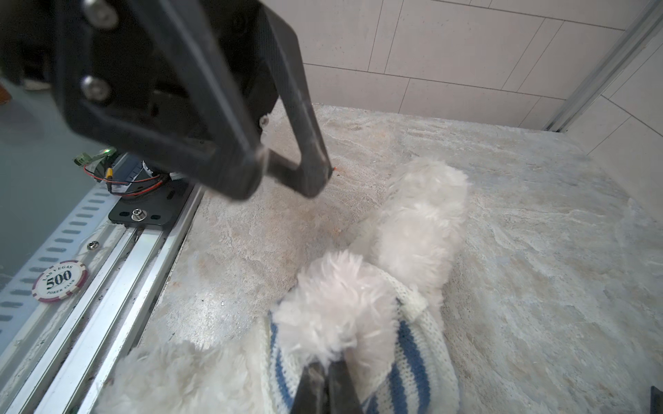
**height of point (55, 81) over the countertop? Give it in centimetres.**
20.1

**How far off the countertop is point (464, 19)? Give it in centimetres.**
14.4

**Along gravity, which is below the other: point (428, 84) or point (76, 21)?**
point (428, 84)

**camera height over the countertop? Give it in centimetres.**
23.9

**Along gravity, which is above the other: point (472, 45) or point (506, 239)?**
point (472, 45)

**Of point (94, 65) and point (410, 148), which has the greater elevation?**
point (94, 65)

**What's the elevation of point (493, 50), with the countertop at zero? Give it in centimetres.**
10.6

